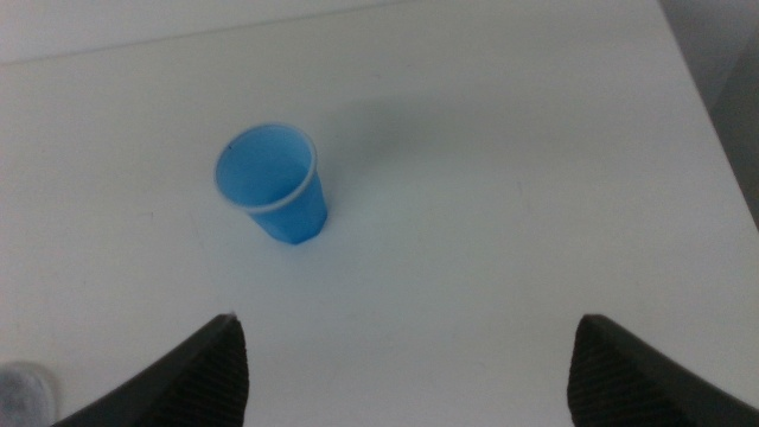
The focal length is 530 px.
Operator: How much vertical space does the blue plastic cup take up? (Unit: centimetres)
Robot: ~7.8 cm
